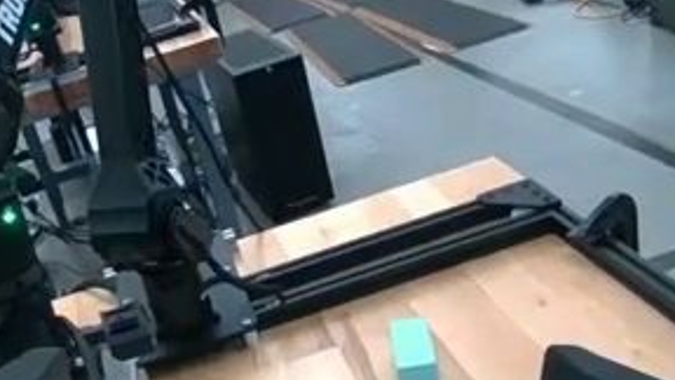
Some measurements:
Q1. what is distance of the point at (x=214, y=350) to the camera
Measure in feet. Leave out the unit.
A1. 2.2

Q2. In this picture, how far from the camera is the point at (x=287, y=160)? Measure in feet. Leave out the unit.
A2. 8.6

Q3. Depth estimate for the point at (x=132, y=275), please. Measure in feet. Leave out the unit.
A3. 2.4

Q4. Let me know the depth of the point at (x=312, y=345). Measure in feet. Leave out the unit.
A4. 2.2

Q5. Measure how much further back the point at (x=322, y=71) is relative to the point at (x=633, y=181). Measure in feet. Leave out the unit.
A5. 5.3

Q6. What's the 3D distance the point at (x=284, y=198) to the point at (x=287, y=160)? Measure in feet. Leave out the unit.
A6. 0.4

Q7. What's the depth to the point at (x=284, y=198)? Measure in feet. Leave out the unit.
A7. 8.7

